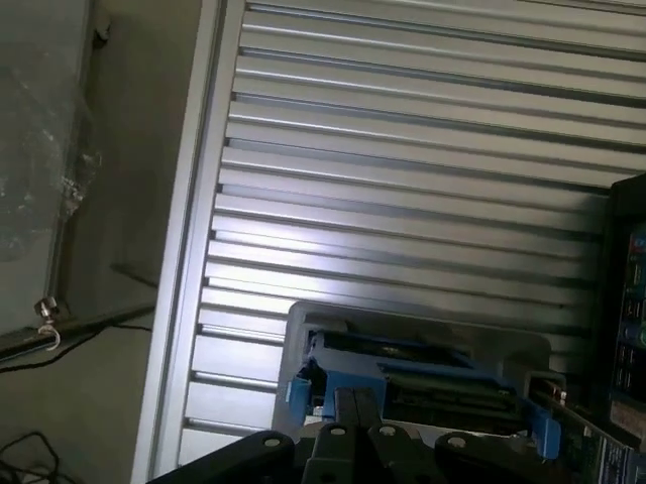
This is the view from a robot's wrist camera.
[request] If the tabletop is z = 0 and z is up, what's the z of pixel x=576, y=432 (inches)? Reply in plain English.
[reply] Its height is 2.7 inches.
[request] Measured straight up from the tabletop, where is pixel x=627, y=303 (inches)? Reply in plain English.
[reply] Its height is 1.0 inches.
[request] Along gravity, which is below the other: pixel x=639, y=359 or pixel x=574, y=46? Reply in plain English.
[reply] It's pixel x=574, y=46.
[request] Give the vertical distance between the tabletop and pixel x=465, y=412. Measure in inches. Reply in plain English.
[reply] It's 6.1 inches up.
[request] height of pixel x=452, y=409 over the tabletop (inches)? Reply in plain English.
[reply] Its height is 6.1 inches.
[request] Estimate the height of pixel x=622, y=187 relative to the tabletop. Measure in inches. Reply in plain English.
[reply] It's 0.9 inches up.
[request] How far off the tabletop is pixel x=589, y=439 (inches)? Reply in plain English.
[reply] Its height is 3.0 inches.
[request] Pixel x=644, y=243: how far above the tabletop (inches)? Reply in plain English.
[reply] It's 1.3 inches up.
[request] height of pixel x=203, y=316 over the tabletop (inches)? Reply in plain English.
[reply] It's 0.0 inches up.
